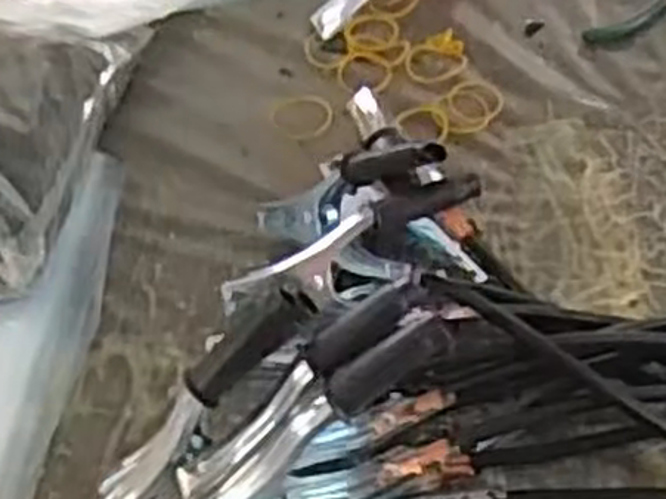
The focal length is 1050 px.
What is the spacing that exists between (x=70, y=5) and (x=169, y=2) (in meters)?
0.065

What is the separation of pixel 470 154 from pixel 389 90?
8.1 centimetres

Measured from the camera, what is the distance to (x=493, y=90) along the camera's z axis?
2.349 ft

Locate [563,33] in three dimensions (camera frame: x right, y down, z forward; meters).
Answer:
(0.166, -0.157, 0.743)

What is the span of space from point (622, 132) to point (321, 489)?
0.319 m

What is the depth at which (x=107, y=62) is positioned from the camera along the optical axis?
0.722 m

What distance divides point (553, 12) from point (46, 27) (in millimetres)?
347

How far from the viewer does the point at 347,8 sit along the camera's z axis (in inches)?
29.95

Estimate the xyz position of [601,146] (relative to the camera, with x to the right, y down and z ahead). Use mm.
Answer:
(176, -67, 675)

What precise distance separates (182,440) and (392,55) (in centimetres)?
33.1

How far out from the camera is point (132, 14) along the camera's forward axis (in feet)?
2.479

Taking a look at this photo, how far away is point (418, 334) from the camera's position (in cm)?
47.5

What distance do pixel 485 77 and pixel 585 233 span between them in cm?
15.0

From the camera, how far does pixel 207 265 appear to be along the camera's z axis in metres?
0.663

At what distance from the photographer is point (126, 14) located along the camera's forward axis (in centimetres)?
75.4

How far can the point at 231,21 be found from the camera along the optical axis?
0.786m

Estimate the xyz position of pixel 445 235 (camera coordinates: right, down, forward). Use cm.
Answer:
(6.6, -0.8, 61.6)

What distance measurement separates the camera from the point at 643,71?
0.712m
